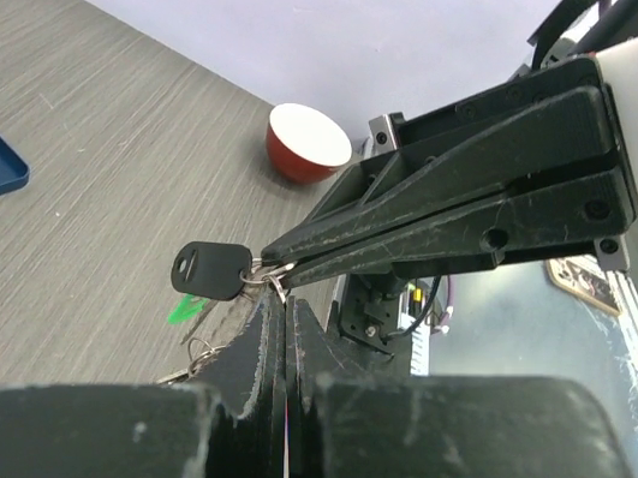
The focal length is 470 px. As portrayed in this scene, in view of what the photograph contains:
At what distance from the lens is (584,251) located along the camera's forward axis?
0.601 feet

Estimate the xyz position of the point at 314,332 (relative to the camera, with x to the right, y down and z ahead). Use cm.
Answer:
(-0.1, 2.1, 10.8)

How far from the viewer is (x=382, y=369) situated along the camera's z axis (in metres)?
0.499

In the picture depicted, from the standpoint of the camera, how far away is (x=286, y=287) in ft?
0.537

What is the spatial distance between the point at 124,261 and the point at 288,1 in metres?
0.453

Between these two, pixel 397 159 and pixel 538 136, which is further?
pixel 397 159

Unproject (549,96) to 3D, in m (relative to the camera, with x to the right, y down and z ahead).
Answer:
(0.081, -0.050, 0.171)

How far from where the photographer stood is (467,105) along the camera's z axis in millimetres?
189

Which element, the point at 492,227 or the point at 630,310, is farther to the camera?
the point at 630,310

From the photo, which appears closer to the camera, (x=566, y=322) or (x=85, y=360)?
(x=85, y=360)

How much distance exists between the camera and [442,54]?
2.296 feet

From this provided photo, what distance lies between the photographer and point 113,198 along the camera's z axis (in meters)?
0.475

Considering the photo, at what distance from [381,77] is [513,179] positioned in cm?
61.0

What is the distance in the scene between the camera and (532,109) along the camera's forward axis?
0.159 m

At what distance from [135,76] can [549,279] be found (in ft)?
2.315

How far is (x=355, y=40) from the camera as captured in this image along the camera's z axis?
0.700m

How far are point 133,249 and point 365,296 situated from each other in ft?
0.850

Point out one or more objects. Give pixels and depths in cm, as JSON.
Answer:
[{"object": "black-headed key", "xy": [209, 270], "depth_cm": 17.8}]
